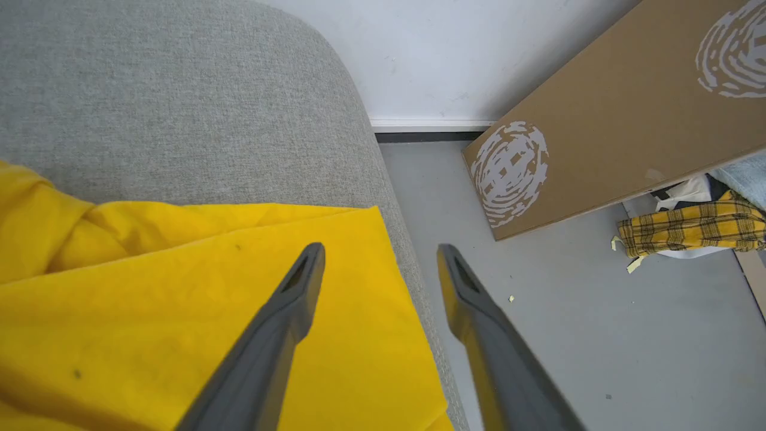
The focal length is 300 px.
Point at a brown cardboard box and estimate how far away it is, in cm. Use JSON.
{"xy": [644, 114], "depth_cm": 41.1}
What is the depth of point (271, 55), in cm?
22.2
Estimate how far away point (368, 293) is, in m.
0.174
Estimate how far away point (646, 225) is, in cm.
89.6
